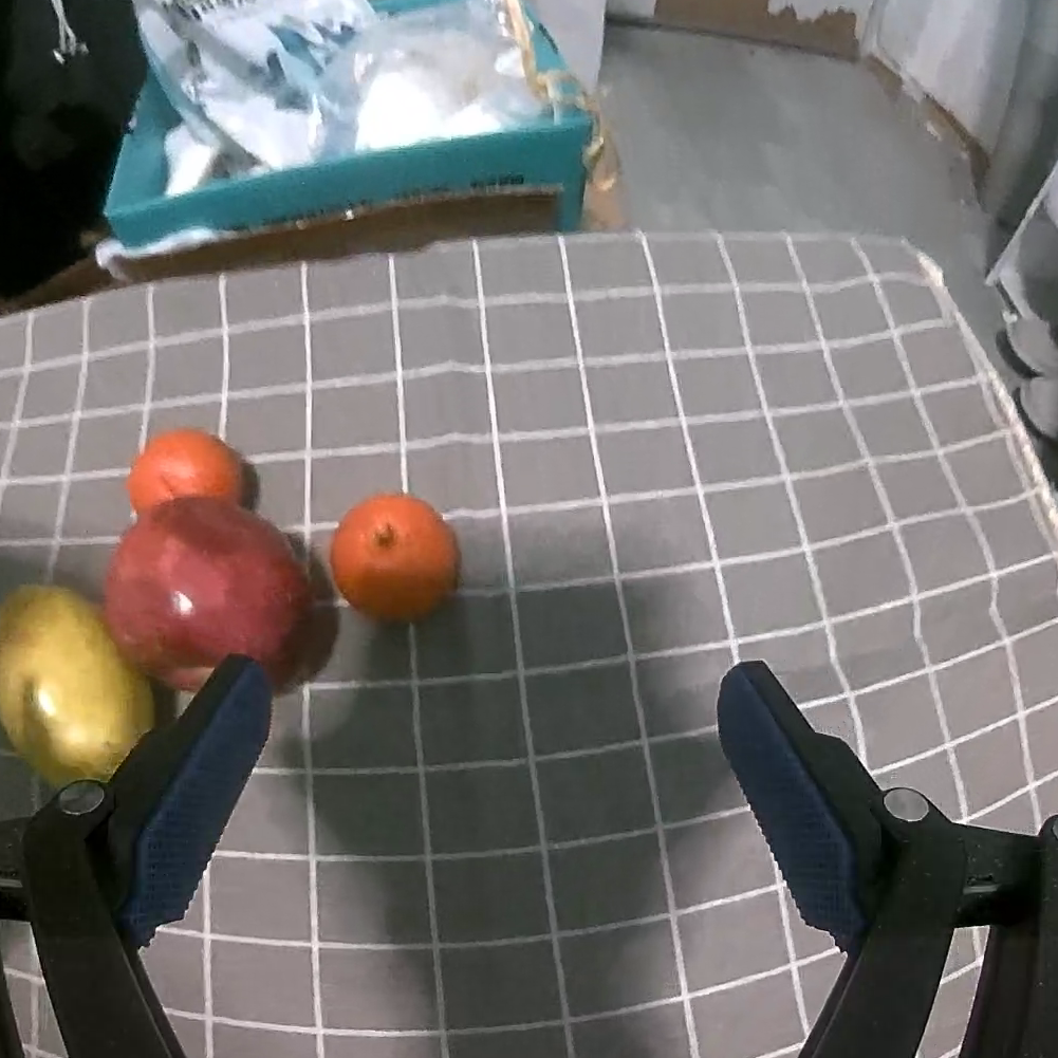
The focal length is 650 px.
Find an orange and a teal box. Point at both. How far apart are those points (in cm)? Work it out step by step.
Orange: at (392, 550), depth ≈ 21.2 cm
Teal box: at (539, 153), depth ≈ 40.2 cm
Offset in the image plane ≈ 26.0 cm
Depth offset = 40.2 - 21.2 = 19.0 cm
Distance = sqrt(offset in the image plane^2 + depth offset^2) = sqrt(26.0^2 + 19.0^2) = 32.2 cm
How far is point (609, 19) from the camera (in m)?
1.202
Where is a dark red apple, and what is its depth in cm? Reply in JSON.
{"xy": [204, 582], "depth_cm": 17.6}
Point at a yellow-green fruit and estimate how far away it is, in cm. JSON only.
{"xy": [70, 702], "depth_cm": 17.0}
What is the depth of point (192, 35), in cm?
34.9
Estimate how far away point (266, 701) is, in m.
0.109
